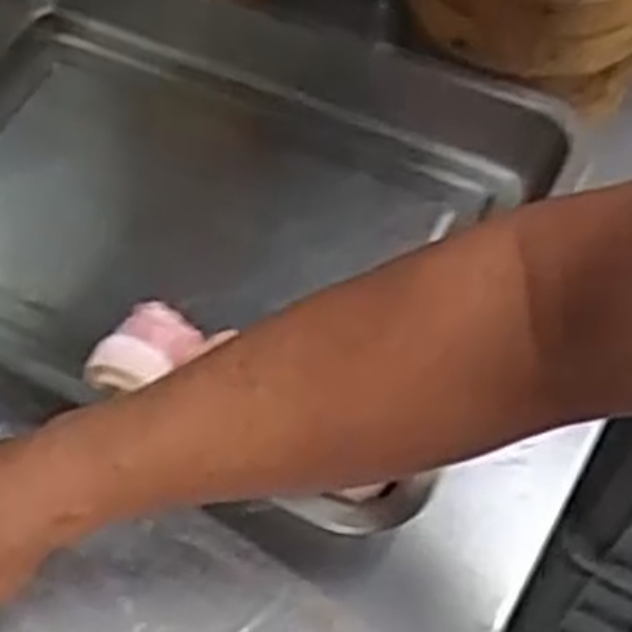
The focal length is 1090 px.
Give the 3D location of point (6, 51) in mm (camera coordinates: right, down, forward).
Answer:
(-196, -167, 686)

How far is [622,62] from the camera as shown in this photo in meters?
0.66

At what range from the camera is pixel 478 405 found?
15.62 inches

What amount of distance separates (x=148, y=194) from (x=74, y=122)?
0.08 meters

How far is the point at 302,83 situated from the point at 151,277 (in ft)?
0.50

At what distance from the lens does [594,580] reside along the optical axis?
3.698 ft

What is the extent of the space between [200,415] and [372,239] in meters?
0.24

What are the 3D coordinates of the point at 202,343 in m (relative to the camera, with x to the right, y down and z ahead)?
(-0.058, 0.014, 0.554)

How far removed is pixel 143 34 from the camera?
678 mm

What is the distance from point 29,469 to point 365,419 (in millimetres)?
136

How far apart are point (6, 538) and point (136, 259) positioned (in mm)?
230

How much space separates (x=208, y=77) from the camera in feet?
2.22

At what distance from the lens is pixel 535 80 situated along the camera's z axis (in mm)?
647

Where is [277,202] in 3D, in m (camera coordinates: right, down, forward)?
(-0.023, -0.065, 0.633)

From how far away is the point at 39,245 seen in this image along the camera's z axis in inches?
23.99

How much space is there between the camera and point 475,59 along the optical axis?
64.1 cm

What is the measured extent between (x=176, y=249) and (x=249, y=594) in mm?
208

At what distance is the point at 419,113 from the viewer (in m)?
0.66
